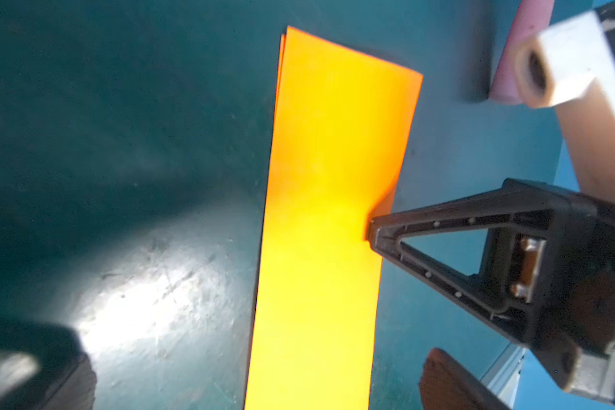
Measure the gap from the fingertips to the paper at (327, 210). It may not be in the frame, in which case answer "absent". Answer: 8.1 cm
